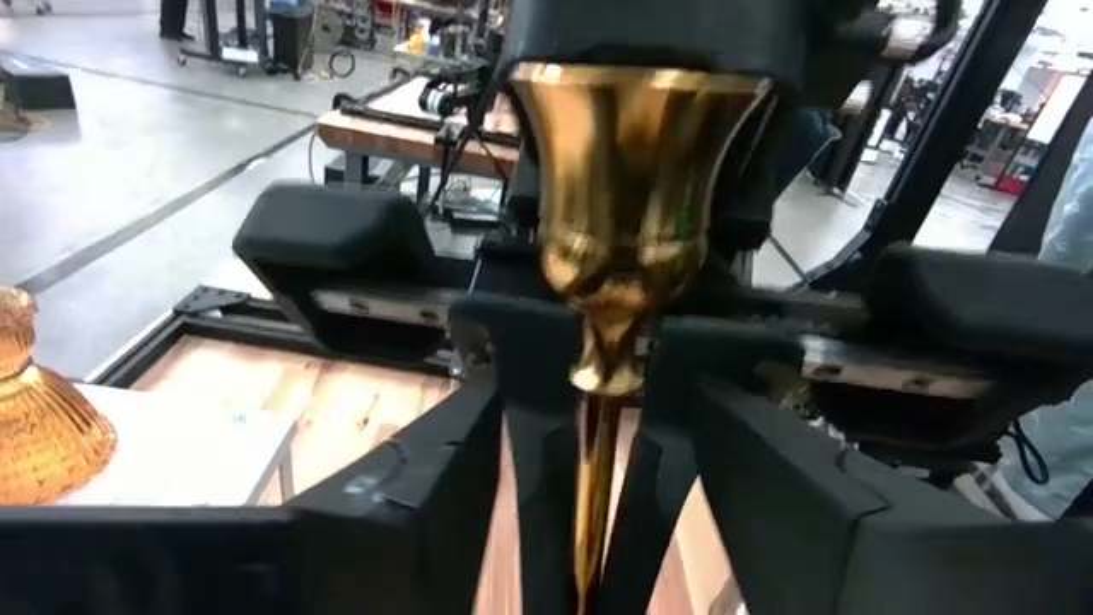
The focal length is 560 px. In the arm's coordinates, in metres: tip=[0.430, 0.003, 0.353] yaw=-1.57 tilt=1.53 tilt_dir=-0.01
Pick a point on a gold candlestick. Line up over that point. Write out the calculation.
Gold candlestick: at (636, 111)
Spot straight below the gripper: (583, 475)
Gap right in the picture ≈ -0.006 m (as if seen from straight overhead; perspective puts the point's pixel right of the landing spot)
Gap up in the picture ≈ 0.006 m
Picture right, in the arm's axes = (cos(yaw), sin(yaw)) = (cos(-1.57), sin(-1.57)) = (0.001, -1.000)
Picture up, in the arm's axes = (-sin(yaw), cos(yaw)) = (1.000, 0.001)
Move = gap right × picture right + gap up × picture up = -0.006 × (0.001, -1.000) + 0.006 × (1.000, 0.001) = (0.006, 0.006) m
Target = tip + move = (0.430, 0.003) + (0.006, 0.006) = (0.436, 0.009) m
Distance to move = √(0.006² + 0.006²) = 0.008 m
Already lined up (within 0.02 m)? 0.008 < 0.02, so yes
